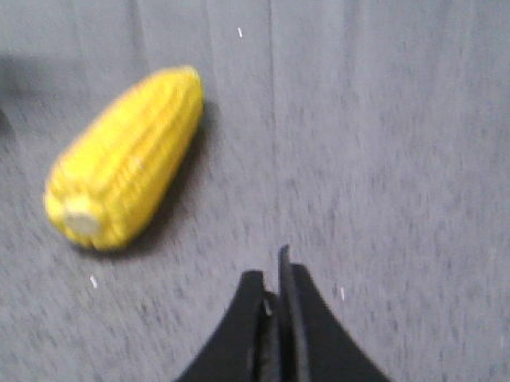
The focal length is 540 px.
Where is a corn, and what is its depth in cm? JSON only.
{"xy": [109, 180], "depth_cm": 25.1}
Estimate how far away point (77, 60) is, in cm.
51.3
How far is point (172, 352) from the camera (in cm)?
21.6
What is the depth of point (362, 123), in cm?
38.2
